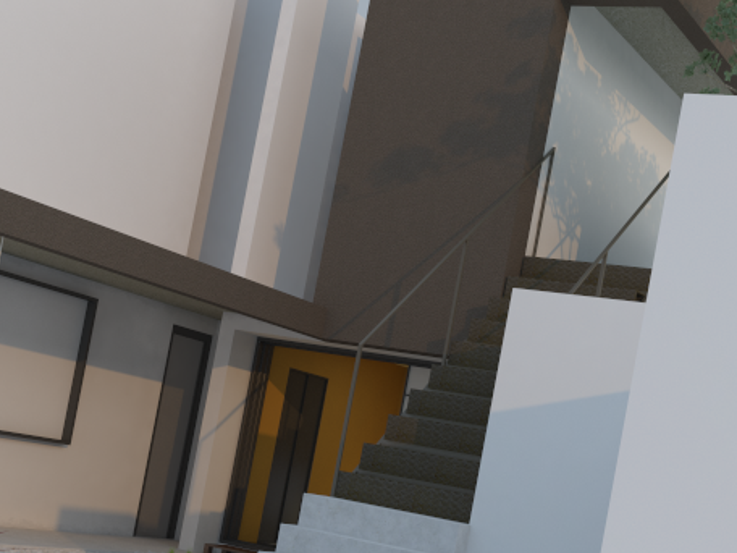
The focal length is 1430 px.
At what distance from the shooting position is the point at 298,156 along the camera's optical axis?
13.7 m

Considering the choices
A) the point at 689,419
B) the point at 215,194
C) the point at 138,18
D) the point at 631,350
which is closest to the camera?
the point at 689,419

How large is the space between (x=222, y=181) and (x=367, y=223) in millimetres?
2766

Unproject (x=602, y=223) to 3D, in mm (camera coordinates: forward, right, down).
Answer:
(13045, 2132, -480)

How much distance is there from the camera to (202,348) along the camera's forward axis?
46.2 ft

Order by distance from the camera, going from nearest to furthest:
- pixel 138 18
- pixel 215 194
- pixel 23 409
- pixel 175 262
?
pixel 175 262
pixel 23 409
pixel 138 18
pixel 215 194

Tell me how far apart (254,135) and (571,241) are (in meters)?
3.62

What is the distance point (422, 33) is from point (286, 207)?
2244 mm

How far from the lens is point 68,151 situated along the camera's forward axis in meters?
12.3

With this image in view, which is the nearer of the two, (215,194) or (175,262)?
(175,262)

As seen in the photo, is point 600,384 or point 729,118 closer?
point 729,118

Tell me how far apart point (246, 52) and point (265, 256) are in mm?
2424

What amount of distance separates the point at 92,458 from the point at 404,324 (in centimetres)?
317

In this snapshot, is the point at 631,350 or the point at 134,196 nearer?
the point at 631,350

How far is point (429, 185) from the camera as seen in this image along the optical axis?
12.0m

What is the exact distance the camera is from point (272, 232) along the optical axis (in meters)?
13.4

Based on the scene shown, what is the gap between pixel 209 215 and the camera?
47.6 feet

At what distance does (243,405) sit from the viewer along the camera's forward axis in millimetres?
13241

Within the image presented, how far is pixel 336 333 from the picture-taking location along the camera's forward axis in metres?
12.1

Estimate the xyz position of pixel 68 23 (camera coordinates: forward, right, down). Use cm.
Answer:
(1219, -242, -203)

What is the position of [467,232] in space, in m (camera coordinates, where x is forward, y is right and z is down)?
(11.69, 0.81, -0.36)

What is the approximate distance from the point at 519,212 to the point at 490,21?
64.4 inches

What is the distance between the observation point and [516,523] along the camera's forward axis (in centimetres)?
863
